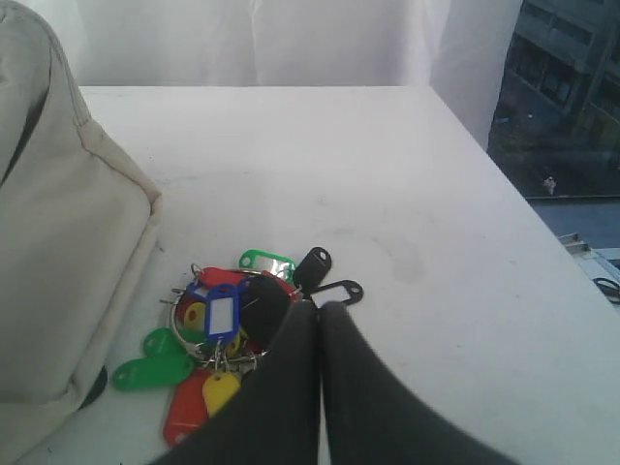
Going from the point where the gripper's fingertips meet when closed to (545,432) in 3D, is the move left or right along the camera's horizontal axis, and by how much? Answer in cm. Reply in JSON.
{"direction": "right", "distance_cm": 13.6}

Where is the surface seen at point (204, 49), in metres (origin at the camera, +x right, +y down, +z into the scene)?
(-0.163, -0.255, 0.753)

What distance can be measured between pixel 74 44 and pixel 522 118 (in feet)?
8.215

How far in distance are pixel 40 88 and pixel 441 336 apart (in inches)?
11.89

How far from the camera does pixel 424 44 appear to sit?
766 mm

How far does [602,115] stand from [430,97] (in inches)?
86.36

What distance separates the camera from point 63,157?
0.338 meters

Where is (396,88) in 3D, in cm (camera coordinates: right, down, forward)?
(13.7, -19.3, 74.7)

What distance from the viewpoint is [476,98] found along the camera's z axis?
815 millimetres

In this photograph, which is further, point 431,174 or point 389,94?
point 389,94

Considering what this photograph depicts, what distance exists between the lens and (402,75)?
2.658 feet

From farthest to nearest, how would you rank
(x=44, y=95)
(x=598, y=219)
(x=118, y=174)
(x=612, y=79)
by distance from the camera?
(x=612, y=79) > (x=598, y=219) > (x=118, y=174) > (x=44, y=95)

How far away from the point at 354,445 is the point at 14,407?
256mm

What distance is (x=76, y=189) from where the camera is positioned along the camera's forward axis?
1.146 ft

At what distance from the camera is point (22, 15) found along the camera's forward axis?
10.23 inches

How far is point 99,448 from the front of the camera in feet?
0.878

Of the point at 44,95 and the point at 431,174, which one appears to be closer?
the point at 44,95

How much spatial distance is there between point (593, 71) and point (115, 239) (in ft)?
8.882

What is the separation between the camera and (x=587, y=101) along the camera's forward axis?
250.2 cm

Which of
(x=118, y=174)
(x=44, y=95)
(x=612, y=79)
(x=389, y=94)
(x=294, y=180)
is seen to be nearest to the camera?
(x=44, y=95)

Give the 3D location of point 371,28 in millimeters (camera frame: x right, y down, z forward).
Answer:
(99, -291, 759)

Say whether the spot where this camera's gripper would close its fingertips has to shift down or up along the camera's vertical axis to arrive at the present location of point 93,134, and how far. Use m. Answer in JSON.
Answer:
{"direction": "up", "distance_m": 0.096}

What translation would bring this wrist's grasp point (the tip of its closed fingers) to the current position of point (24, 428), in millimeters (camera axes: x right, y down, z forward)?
(-150, 80, 131)

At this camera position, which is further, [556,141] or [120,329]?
[556,141]

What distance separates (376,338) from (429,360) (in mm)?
38

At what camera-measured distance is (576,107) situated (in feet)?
8.378

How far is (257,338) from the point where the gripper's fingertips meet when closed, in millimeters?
204
